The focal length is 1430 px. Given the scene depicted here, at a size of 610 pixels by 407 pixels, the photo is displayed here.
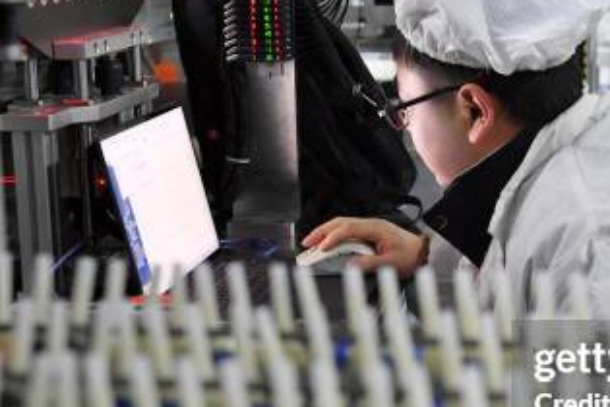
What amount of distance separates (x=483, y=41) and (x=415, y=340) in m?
1.00

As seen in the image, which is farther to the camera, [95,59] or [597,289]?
[95,59]

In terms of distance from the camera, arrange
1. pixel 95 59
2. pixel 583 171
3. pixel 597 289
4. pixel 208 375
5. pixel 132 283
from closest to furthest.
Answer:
pixel 208 375 → pixel 597 289 → pixel 583 171 → pixel 132 283 → pixel 95 59

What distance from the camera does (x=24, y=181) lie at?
2700 millimetres

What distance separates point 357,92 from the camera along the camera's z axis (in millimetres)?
3337

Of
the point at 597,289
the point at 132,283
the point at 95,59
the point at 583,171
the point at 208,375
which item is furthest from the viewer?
the point at 95,59

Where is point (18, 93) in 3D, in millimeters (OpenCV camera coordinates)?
(-552, -210, 2807)

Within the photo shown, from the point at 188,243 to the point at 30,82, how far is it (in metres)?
0.44

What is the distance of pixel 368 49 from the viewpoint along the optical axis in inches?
181

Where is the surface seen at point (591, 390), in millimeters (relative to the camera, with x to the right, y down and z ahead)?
(220, 144, 1081)

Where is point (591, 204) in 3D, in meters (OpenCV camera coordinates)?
(0.39, 0.00, 1.92)

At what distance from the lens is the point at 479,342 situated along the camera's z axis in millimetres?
1157

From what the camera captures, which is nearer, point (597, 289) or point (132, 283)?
point (597, 289)

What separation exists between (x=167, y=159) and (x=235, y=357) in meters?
1.73

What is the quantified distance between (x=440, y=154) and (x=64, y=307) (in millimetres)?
1103

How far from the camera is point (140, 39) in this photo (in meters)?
3.14

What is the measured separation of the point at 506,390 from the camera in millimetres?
1076

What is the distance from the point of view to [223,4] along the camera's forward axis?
302 cm

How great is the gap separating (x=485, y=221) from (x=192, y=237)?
823mm

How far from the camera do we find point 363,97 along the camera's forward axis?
3.36 m

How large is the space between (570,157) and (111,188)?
877mm

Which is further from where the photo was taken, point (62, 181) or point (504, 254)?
point (62, 181)

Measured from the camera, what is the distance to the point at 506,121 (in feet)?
7.27
